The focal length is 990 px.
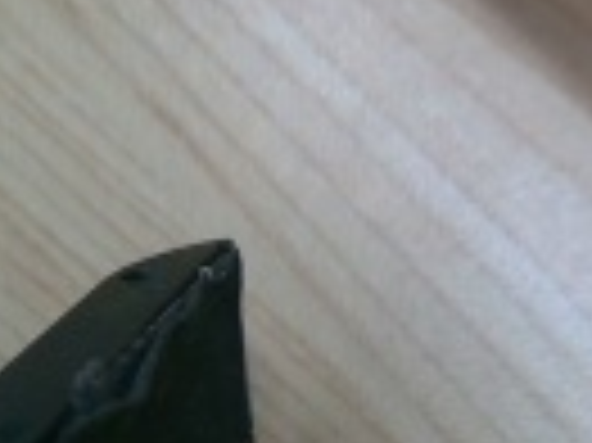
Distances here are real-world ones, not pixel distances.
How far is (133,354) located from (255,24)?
66mm

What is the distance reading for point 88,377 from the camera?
73 mm

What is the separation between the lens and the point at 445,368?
11.0 cm

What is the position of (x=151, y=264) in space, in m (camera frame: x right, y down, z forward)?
(-0.012, 0.004, 0.092)

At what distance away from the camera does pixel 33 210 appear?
130 mm

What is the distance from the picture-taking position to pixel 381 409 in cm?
11.1

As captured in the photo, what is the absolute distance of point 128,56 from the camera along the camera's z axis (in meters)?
0.135

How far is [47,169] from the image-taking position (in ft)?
0.432

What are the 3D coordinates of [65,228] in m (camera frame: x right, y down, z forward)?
(-0.026, 0.001, 0.128)

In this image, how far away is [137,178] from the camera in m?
0.128

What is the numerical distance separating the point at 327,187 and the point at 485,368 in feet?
0.097

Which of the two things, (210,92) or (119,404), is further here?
(210,92)

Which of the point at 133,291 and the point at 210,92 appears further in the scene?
the point at 210,92

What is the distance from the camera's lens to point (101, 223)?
127 mm

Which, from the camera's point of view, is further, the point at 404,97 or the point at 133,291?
the point at 404,97

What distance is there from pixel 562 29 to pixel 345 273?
0.137 feet

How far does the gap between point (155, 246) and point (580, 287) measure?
5.1 cm

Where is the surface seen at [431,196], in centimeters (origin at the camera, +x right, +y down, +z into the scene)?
(1.6, -0.3, 11.8)

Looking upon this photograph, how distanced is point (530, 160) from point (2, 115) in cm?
6.7

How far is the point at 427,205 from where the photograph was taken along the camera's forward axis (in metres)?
0.118
